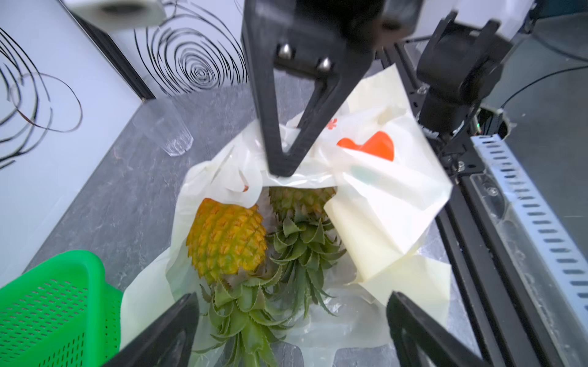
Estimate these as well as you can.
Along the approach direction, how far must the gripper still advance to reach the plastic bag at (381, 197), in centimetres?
roughly 5.7 cm

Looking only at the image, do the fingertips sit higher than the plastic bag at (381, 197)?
no

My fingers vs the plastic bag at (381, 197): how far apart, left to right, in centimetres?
right 6.0 cm

